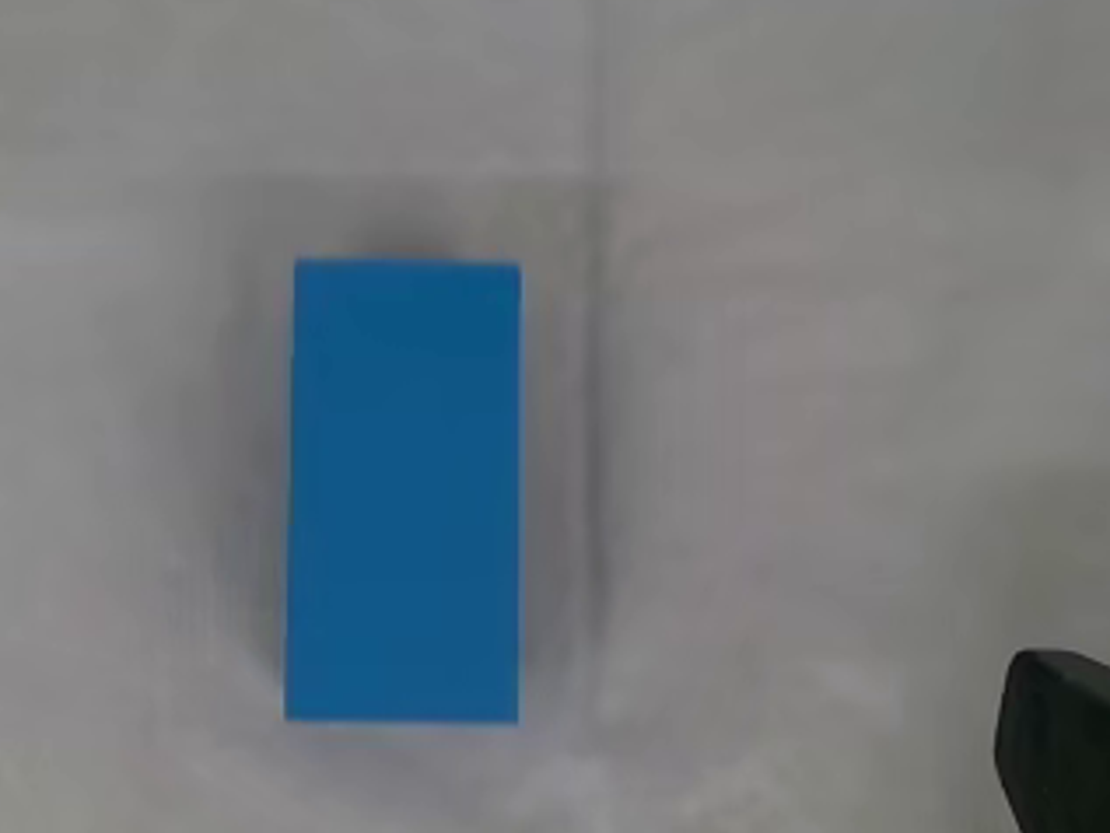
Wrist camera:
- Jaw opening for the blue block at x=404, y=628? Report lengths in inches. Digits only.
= 1.5
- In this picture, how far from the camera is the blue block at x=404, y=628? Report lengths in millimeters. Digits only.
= 232
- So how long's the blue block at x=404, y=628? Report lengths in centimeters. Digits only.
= 7.7
